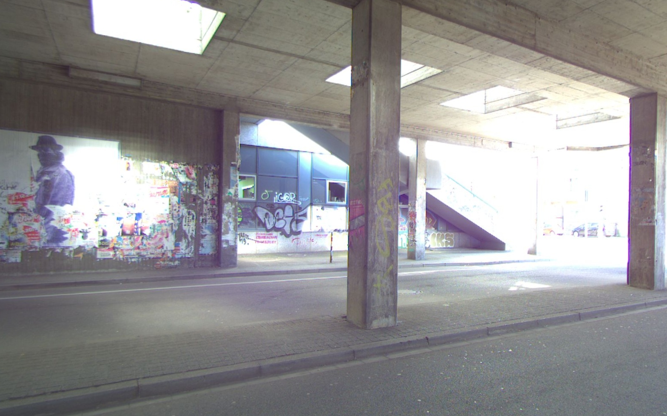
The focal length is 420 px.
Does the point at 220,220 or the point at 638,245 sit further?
the point at 220,220

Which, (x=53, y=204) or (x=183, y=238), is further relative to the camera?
(x=183, y=238)

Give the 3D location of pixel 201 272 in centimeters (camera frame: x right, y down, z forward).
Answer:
(-341, 162, 1123)

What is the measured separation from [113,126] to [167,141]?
1.31 meters

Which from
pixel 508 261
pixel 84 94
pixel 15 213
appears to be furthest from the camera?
pixel 508 261

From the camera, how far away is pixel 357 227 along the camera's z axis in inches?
210

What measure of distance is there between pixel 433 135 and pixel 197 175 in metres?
8.82

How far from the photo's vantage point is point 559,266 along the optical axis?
12905mm

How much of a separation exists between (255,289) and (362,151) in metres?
4.63

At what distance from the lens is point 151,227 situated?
11839mm

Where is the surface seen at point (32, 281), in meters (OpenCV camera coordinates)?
(-6.50, 1.55, 9.66)

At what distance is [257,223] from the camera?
1676cm

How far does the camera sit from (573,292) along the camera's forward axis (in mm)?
7508

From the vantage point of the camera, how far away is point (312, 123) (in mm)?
14243

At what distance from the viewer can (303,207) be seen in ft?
57.9

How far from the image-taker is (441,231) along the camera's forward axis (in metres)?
21.0

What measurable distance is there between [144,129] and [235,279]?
190 inches

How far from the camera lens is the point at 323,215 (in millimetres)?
18000

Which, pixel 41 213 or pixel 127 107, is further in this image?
pixel 127 107

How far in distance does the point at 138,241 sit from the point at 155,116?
3301 millimetres

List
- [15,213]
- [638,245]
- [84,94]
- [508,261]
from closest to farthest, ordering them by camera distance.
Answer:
[638,245] < [15,213] < [84,94] < [508,261]

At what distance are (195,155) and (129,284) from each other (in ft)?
13.5

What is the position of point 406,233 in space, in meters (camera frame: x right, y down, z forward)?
(2.83, 0.95, 15.96)
